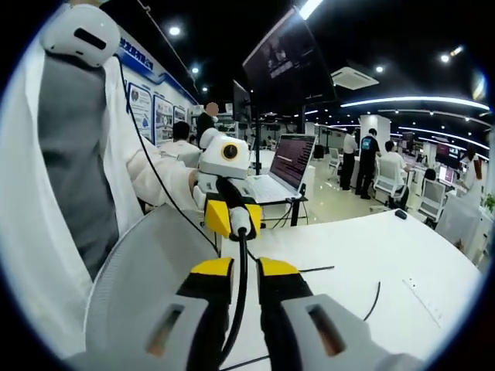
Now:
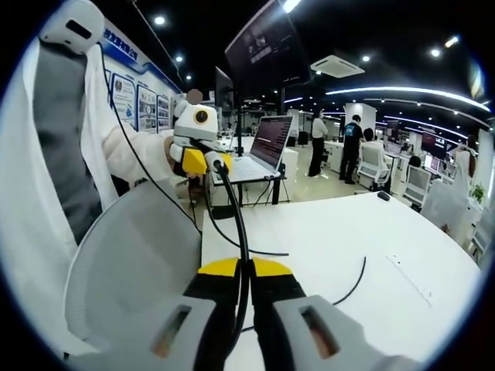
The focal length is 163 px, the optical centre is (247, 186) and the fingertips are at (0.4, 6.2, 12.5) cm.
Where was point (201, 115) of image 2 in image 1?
[230, 150]
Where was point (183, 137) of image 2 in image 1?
[209, 175]
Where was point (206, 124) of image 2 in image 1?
[235, 160]
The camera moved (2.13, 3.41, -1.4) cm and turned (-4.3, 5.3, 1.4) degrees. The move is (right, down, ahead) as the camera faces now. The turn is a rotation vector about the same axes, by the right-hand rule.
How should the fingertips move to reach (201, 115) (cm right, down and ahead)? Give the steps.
In image 1: (230, 150)
Lens distortion: too large to triangulate
Depth ≈ 26.0 cm
Right of the camera ≈ -8.0 cm
Down from the camera ≈ -12.5 cm
Offset = (right, down, depth) - fingertips = (-8.0, -12.5, 26.0) - (0.4, 6.2, 12.5) = (-8.4, -18.7, 13.5) cm
Between the fingers? no
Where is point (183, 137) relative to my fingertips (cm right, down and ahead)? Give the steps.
In image 1: (209, 175)
Lens distortion: too large to triangulate
Depth ≈ 26.0 cm
Right of the camera ≈ -11.0 cm
Down from the camera ≈ -8.4 cm
Offset = (right, down, depth) - fingertips = (-11.0, -8.4, 26.0) - (0.4, 6.2, 12.5) = (-11.4, -14.6, 13.5) cm
Between the fingers? no
